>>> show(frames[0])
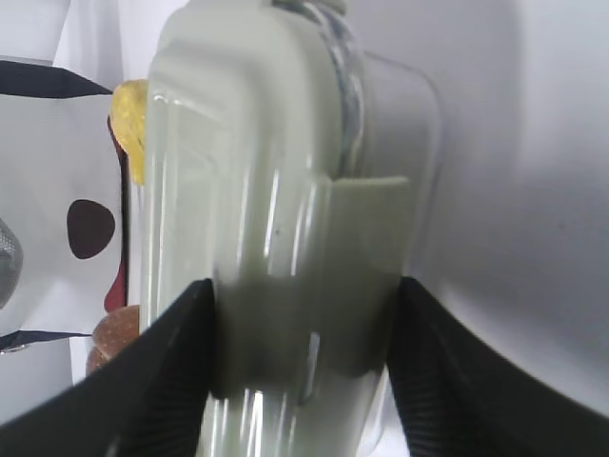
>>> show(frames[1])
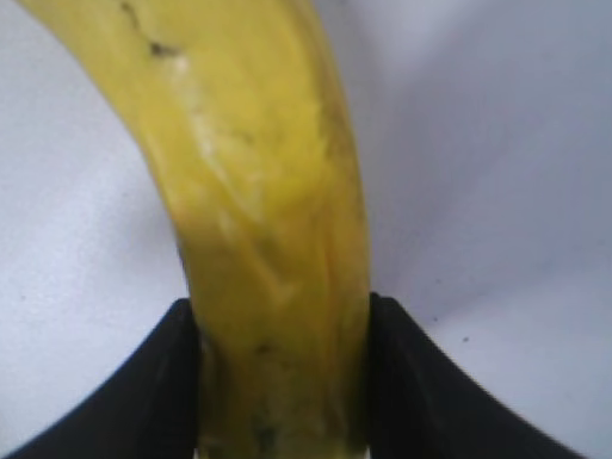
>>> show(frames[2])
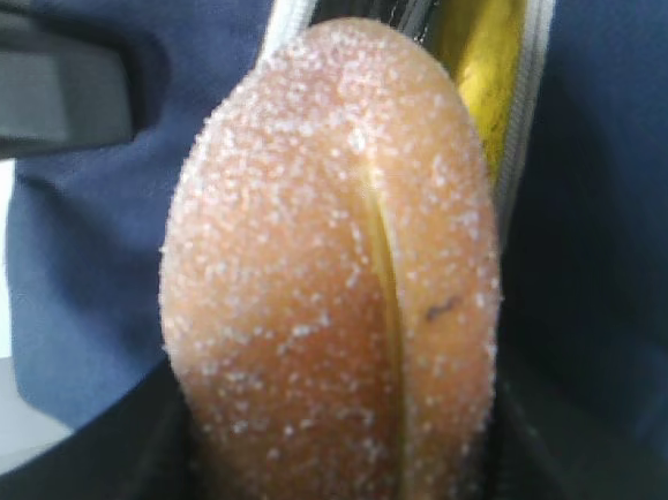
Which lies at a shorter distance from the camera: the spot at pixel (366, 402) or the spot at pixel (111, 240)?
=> The spot at pixel (366, 402)
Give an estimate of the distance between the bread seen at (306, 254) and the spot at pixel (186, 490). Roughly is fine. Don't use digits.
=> Four centimetres
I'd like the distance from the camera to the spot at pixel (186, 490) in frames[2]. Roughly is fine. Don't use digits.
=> Nine centimetres
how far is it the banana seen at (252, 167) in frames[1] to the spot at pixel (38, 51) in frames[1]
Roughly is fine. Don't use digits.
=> Six centimetres
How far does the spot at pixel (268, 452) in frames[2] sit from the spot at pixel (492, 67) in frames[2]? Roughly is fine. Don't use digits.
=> Ten centimetres
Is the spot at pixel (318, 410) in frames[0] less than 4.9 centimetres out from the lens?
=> No
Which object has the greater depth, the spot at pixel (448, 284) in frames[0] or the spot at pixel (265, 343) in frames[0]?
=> The spot at pixel (448, 284) in frames[0]
